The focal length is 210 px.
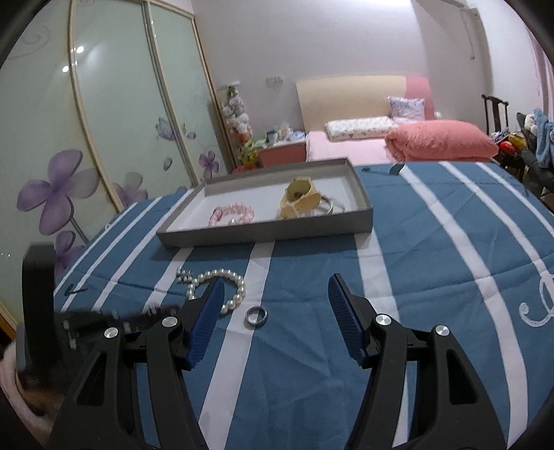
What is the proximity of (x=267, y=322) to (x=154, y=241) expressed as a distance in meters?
0.292

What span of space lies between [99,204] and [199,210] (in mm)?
774

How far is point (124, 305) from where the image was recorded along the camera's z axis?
0.752 feet

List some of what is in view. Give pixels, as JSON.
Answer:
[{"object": "silver ring", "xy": [256, 317]}]

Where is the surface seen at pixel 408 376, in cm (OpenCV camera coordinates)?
(9.8, 11.3, 10.6)

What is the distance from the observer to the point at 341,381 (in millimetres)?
122

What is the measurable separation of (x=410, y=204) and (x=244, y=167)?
79.38 inches

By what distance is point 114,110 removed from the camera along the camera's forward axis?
0.821 metres

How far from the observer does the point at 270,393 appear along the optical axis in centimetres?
12.6

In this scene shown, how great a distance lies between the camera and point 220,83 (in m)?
1.893

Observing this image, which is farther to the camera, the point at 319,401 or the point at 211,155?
the point at 211,155

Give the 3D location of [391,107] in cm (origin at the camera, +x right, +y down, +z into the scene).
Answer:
(113.0, -116.1, 165.2)

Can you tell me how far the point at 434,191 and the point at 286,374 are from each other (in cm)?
34.8

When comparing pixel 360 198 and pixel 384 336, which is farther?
pixel 360 198

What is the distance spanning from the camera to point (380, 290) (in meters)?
0.180

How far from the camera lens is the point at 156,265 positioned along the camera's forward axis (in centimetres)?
29.3

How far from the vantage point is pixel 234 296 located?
20.8cm

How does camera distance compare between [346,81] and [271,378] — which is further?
[346,81]
